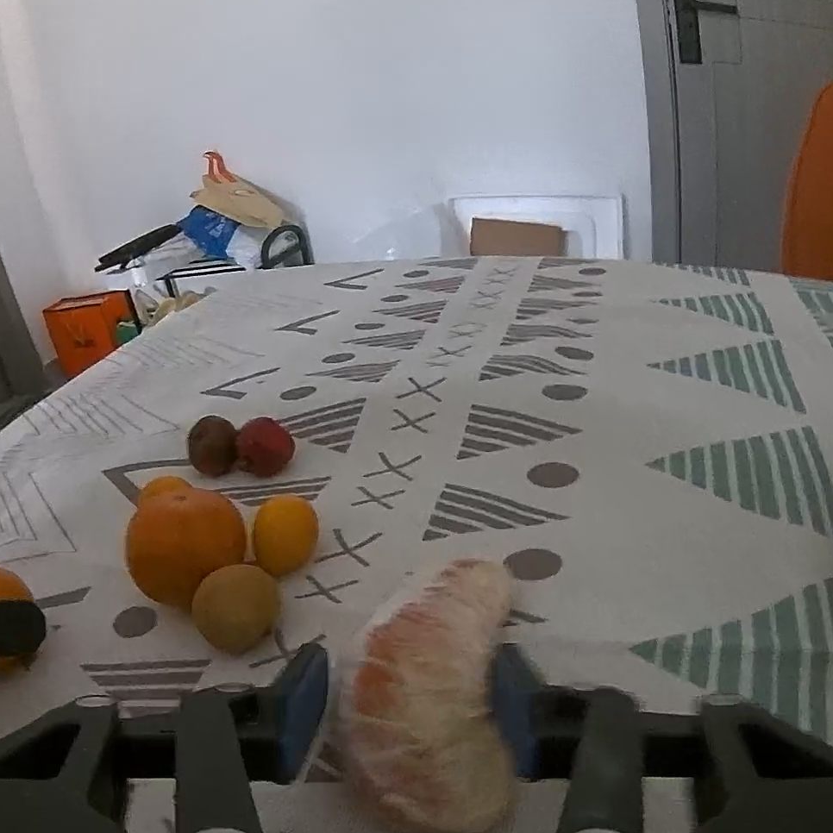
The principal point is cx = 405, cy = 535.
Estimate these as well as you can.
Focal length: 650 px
- Identify the peeled segment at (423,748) and give its position relative to the camera as x, y, z in inches, using the axes x right, y down, z forward.
= (0.1, 1.7, 4.4)
